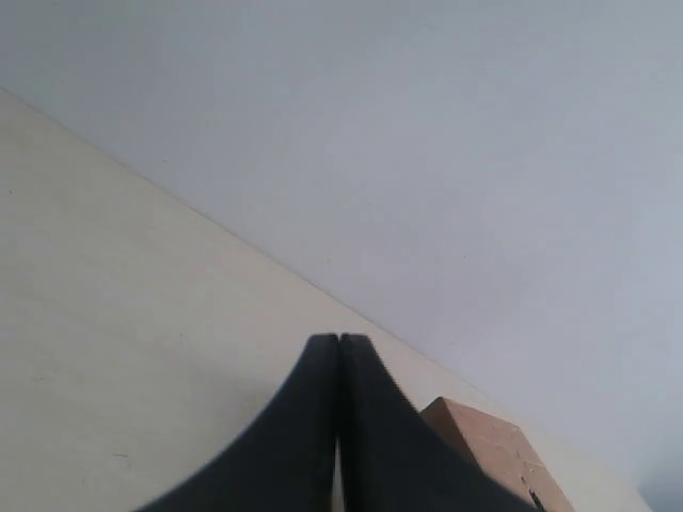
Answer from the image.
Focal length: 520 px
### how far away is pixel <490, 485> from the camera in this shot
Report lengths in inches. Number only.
2.5

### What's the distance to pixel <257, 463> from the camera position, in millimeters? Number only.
68

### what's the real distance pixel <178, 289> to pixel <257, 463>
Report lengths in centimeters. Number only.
48.0

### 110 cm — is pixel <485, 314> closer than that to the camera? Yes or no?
Yes.

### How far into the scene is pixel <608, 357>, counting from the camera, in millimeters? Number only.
847

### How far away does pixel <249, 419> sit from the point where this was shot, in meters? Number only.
0.445

